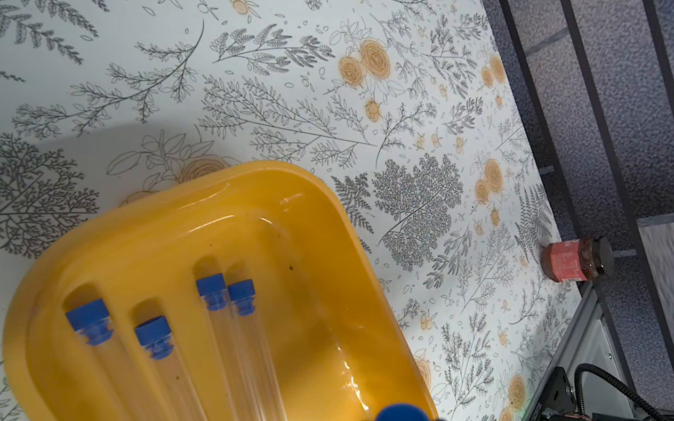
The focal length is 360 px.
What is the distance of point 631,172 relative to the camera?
49.7cm

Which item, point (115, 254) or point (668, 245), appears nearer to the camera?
point (115, 254)

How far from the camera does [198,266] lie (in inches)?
9.68

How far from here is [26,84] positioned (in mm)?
224

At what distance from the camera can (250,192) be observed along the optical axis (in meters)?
0.25

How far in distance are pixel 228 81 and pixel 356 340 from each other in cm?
20.4

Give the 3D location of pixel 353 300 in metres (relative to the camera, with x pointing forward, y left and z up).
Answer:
(0.256, -0.014, -0.061)

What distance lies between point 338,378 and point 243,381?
0.07 m

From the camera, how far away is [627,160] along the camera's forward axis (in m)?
0.50

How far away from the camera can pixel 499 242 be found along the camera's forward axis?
17.52 inches

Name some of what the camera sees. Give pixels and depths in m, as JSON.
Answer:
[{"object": "yellow plastic tray", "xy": [16, 347], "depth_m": 0.149}]

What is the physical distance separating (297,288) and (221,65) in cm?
16.2

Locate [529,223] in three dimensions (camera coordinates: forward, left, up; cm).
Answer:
(50.0, -29.0, -1.8)

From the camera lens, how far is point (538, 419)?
410 millimetres

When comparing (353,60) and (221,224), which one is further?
(353,60)

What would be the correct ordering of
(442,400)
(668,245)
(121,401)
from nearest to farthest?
(121,401)
(442,400)
(668,245)

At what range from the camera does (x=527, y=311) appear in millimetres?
454

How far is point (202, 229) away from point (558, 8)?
0.57m
